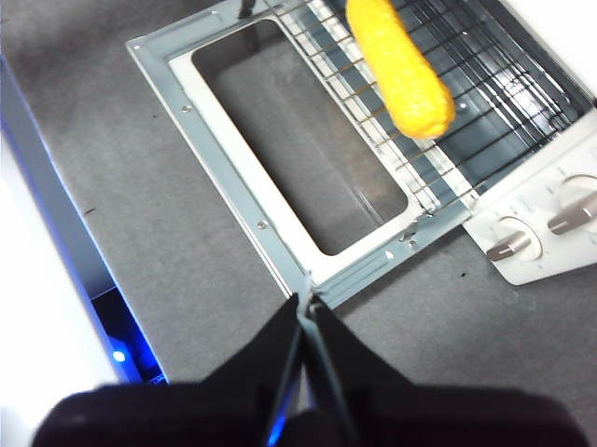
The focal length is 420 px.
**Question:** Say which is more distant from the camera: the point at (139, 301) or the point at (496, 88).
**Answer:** point at (496, 88)

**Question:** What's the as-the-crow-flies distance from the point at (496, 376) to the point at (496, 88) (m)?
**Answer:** 0.261

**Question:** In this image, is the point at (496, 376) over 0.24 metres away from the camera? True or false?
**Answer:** true

